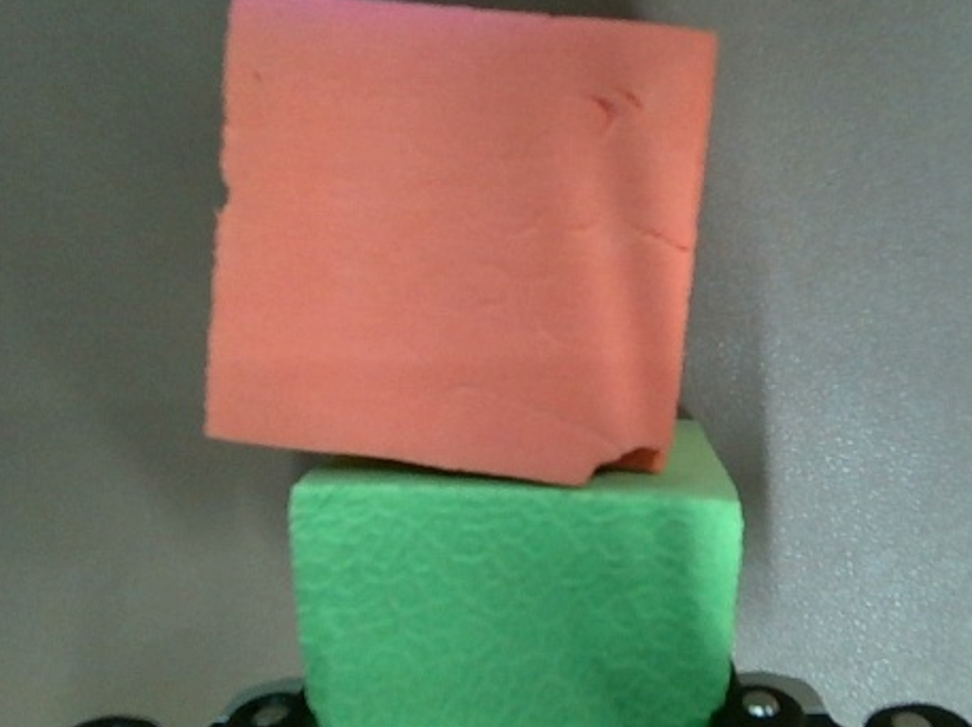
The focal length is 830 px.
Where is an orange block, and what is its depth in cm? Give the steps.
Pixel: (460, 222)
Opposite edges: (219, 216), (691, 262)
Apparent span = sqrt((691 - 219)**2 + (262 - 216)**2) = 474 px
Physical span ~ 5.9 cm
Depth = focal length * physical span / apparent span = 830 * 5.9 / 474 = 10.3 cm
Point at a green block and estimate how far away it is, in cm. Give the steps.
Pixel: (515, 643)
Opposite edges: (307, 670), (733, 618)
Apparent span = sqrt((733 - 307)**2 + (670 - 618)**2) = 429 px
Physical span ~ 5.5 cm
Depth = focal length * physical span / apparent span = 830 * 5.5 / 429 = 10.6 cm
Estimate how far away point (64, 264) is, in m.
0.167
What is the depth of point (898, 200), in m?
0.155
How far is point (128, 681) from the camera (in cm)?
17.3
